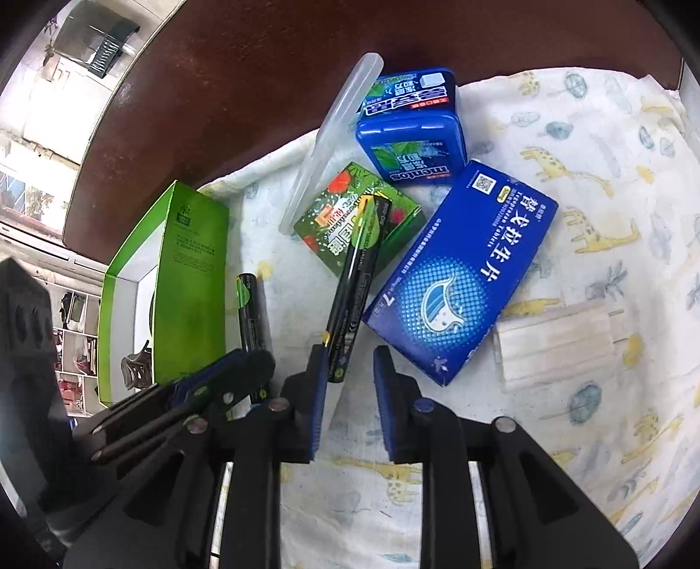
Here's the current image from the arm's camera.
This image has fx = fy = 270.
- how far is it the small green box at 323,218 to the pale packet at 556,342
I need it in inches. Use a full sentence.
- The segment joining the small green box at 323,218 and the pale packet at 556,342 has a length of 5.9 in.
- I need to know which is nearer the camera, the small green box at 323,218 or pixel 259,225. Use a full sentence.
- Between the small green box at 323,218 and pixel 259,225, the one that comes first in depth is the small green box at 323,218.
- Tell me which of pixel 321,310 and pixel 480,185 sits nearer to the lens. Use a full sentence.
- Between pixel 321,310 and pixel 480,185, the lens is nearest to pixel 480,185.
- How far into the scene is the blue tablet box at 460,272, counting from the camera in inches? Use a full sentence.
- Judging by eye, the blue tablet box at 460,272 is 4.7 in from the camera.
